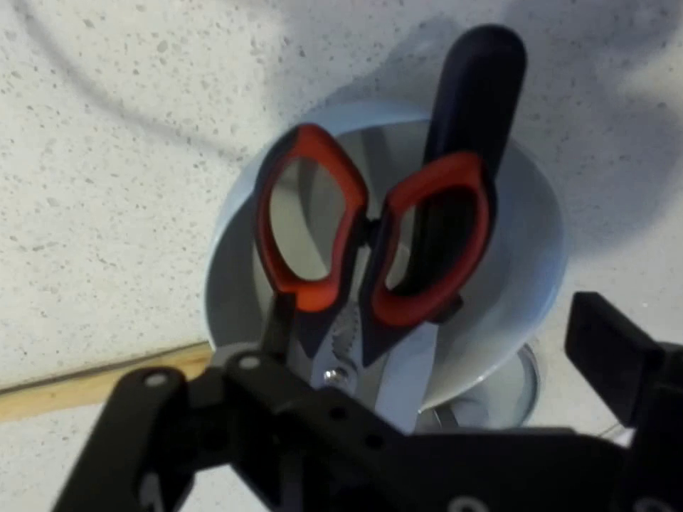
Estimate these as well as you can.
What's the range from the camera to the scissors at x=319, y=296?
21.6 cm
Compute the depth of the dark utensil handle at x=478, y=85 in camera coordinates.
17.6 cm
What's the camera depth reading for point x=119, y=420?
9.6 cm
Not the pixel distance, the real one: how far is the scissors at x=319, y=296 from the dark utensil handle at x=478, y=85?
10.0 cm
